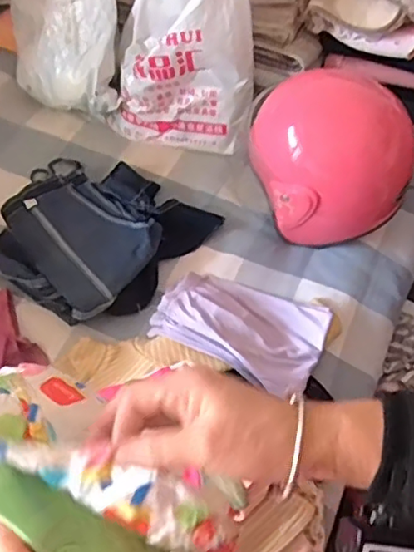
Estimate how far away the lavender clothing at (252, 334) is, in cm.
87.3
